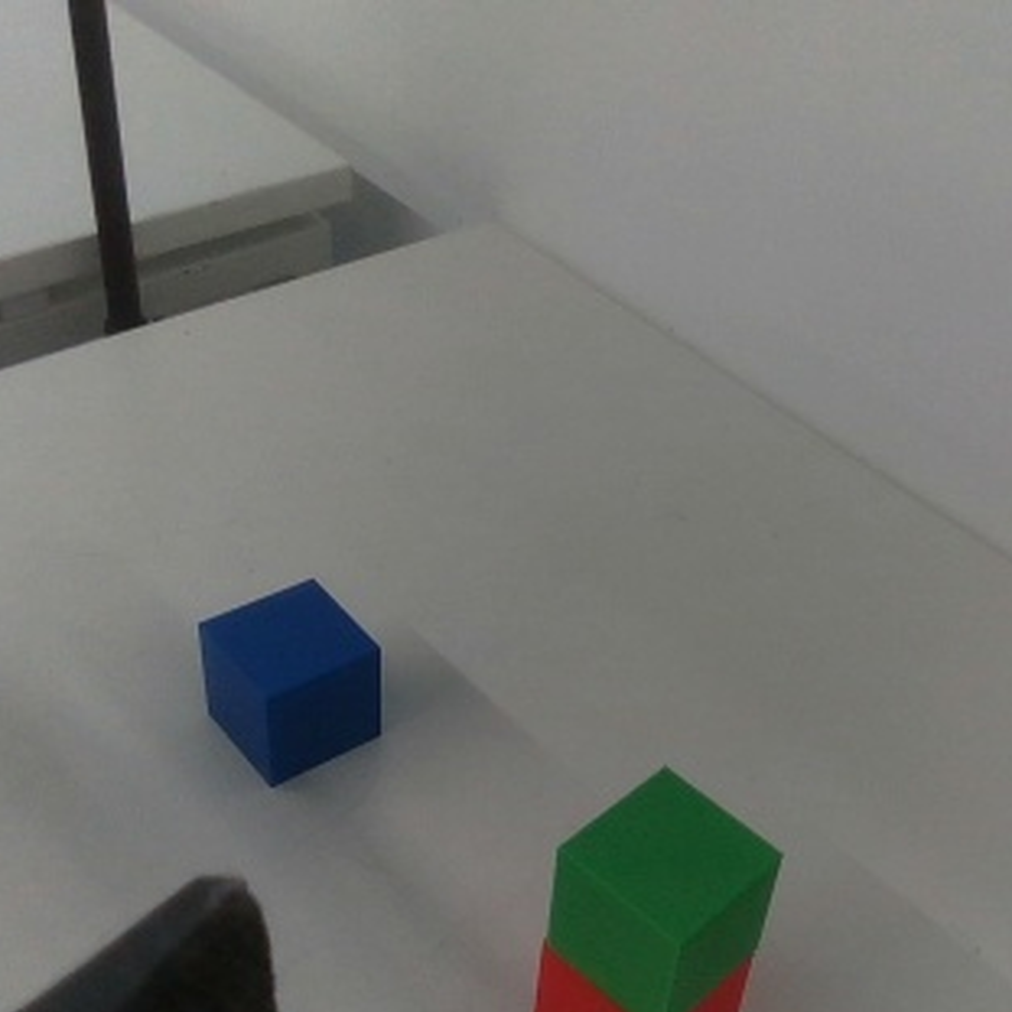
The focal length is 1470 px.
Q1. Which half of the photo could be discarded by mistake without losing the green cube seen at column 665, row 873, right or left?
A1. Left

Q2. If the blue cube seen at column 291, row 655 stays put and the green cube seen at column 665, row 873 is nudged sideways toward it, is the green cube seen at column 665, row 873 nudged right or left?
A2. Left

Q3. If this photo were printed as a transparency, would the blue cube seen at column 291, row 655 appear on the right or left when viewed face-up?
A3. Left

